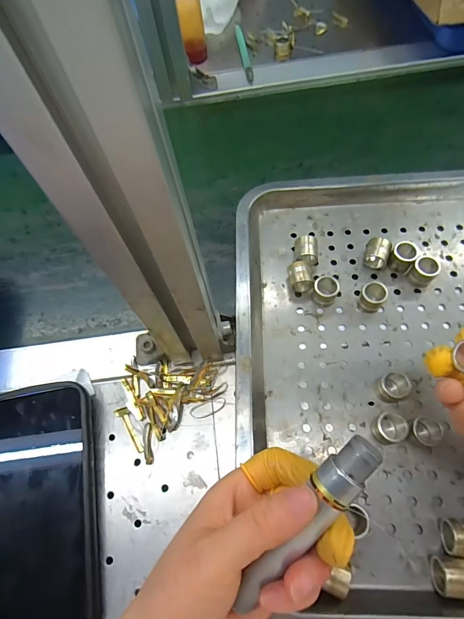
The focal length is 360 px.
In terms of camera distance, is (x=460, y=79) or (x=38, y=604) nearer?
(x=38, y=604)

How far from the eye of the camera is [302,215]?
34.9 centimetres

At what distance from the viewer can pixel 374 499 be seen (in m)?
0.24

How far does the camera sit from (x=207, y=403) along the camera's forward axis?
282 millimetres

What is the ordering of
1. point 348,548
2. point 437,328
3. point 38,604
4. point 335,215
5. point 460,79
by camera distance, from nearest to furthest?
point 348,548
point 38,604
point 437,328
point 335,215
point 460,79

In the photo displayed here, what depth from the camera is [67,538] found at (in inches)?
9.35

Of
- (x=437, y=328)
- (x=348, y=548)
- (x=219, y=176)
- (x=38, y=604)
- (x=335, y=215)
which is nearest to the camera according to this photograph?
(x=348, y=548)

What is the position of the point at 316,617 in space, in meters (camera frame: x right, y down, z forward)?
(0.049, 0.179, 0.209)

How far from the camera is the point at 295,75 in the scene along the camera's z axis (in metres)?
0.45

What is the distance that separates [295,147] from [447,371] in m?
0.29

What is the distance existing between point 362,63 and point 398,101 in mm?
89

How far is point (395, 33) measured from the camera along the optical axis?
48.8 centimetres

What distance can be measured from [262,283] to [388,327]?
0.366ft

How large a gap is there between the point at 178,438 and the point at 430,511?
0.591ft

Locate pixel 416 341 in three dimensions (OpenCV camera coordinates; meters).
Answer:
(0.148, 0.026, 0.289)

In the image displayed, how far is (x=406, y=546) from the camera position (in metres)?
0.23

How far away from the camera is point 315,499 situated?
16.0cm

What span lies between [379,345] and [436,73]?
1.219ft

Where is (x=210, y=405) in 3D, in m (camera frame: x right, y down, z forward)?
(-0.017, 0.075, 0.281)

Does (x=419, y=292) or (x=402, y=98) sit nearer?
(x=419, y=292)

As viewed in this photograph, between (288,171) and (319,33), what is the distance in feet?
0.81

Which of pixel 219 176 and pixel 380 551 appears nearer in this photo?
pixel 380 551

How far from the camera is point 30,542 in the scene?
0.24 meters
